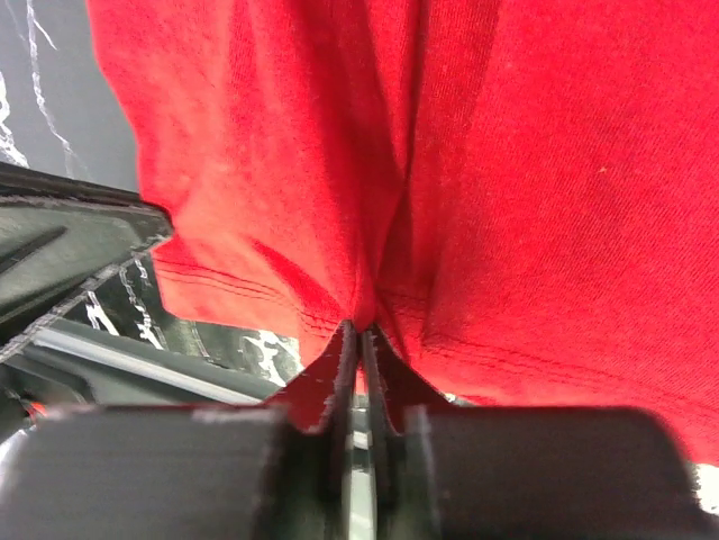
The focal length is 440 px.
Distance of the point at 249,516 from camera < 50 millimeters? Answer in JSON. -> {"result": true}
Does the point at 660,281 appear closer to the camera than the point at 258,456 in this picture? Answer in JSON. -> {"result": false}
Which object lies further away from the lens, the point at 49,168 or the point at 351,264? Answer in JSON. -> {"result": "point at 49,168"}
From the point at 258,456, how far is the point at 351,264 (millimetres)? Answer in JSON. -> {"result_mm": 96}
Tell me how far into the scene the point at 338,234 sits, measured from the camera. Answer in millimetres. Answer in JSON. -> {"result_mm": 126}
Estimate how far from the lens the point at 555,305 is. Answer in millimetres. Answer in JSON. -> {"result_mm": 116}
